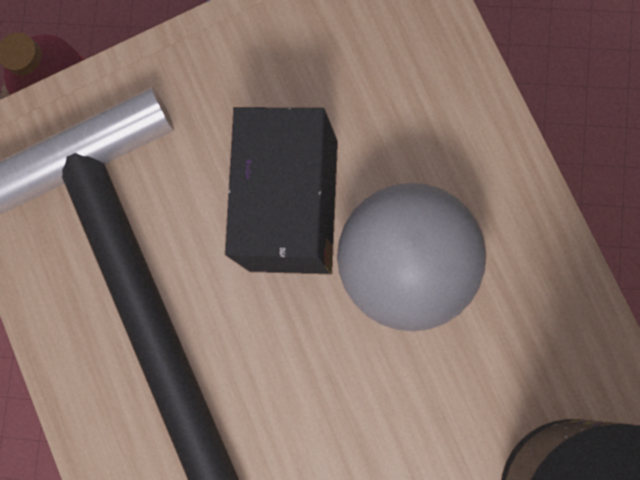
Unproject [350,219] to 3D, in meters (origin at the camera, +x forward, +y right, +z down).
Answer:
(0.506, 0.015, -0.010)

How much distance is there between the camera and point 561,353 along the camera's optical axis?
1.753ft

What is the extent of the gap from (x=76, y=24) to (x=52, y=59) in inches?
6.53

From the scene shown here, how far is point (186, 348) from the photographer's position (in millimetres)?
559

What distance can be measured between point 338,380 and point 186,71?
0.642 ft

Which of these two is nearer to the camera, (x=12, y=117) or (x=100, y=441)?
(x=100, y=441)

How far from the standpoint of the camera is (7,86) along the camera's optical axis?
0.826 meters

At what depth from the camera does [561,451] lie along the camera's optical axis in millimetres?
360

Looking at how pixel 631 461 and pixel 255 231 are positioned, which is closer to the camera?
pixel 631 461

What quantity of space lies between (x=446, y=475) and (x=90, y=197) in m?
0.240

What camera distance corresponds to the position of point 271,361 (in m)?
0.552

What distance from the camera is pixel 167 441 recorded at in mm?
552

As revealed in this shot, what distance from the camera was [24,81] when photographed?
80.2 centimetres

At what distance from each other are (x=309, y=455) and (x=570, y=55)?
503 millimetres

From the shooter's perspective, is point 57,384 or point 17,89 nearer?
point 57,384

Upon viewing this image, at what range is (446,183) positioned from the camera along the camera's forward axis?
55.6 cm

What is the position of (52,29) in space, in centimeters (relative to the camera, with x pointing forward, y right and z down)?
(96.1, -25.1, -19.8)
